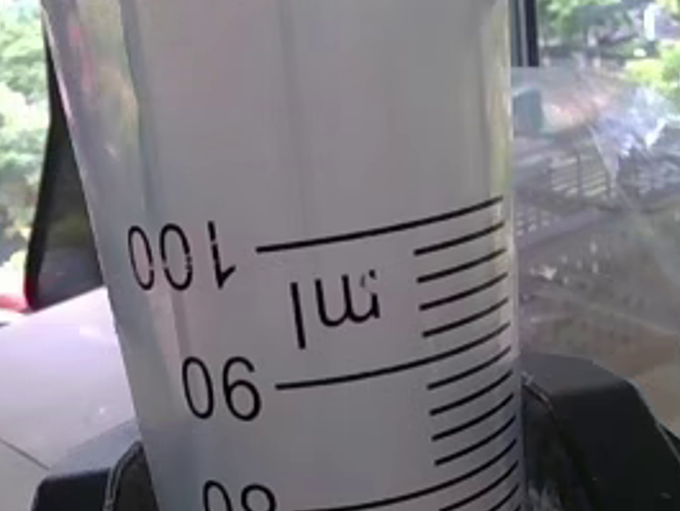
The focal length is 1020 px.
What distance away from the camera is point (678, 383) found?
0.446 meters

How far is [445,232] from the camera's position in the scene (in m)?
0.074

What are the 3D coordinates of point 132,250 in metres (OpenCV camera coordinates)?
(-0.015, 0.000, 0.075)

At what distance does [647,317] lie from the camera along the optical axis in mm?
427

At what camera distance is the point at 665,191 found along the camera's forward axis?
445 millimetres

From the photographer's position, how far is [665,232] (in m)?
0.443

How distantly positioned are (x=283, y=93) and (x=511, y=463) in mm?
34

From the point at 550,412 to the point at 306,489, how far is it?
20 mm

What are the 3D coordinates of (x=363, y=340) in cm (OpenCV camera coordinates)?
(0.2, 0.6, 7.2)

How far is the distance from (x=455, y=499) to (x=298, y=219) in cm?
2.5

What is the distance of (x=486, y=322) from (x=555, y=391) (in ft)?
0.033

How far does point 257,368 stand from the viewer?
0.073 metres

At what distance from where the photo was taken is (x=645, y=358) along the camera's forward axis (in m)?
0.427

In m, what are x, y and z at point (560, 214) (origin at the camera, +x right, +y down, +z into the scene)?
(0.091, -0.016, 0.443)

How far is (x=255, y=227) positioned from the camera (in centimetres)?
7.1

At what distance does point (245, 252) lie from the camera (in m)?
0.071
